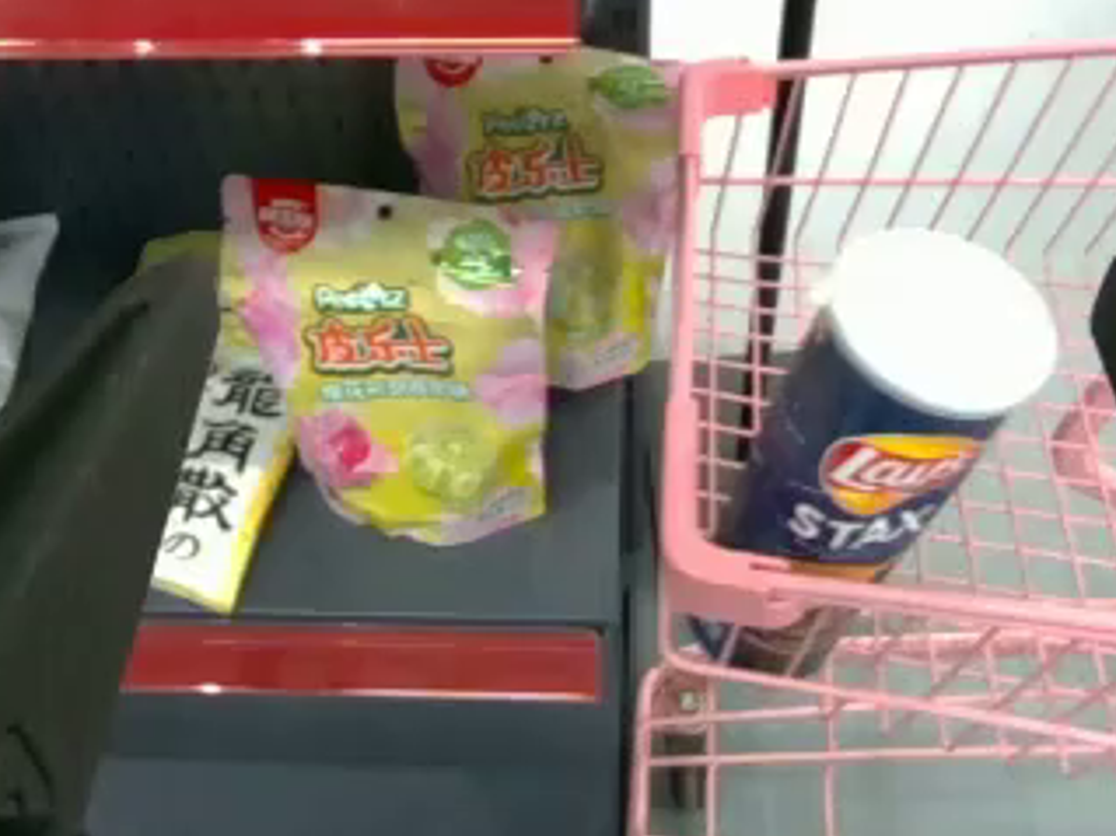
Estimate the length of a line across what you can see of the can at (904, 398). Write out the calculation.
True size ~ 12.7 cm
Edge pixels: (825, 575), (974, 247)
Size in pixels = sqrt((974 - 825)**2 + (575 - 247)**2) = 360 px
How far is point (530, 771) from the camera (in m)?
0.962
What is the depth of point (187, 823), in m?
0.945
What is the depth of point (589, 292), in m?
0.682
